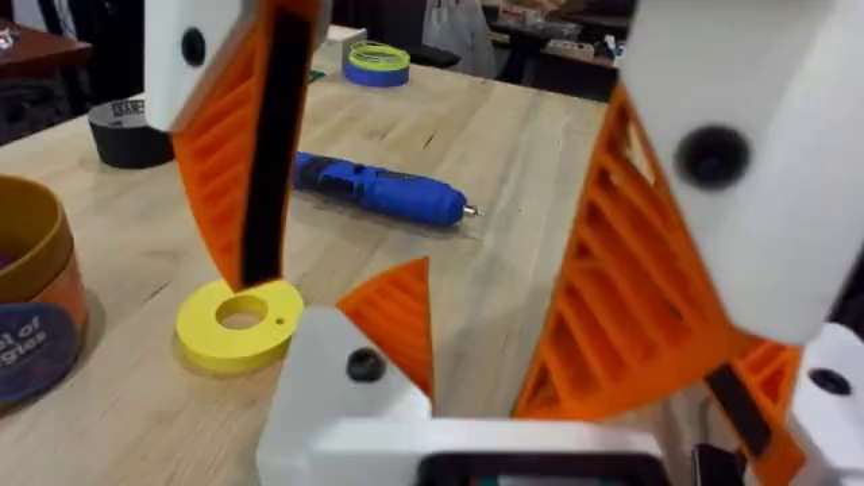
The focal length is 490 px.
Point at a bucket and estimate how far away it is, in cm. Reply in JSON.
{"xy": [34, 317], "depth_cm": 27.7}
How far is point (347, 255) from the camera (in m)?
0.455
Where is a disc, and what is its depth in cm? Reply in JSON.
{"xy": [240, 321], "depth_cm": 37.3}
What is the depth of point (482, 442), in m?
0.083
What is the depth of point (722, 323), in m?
0.105
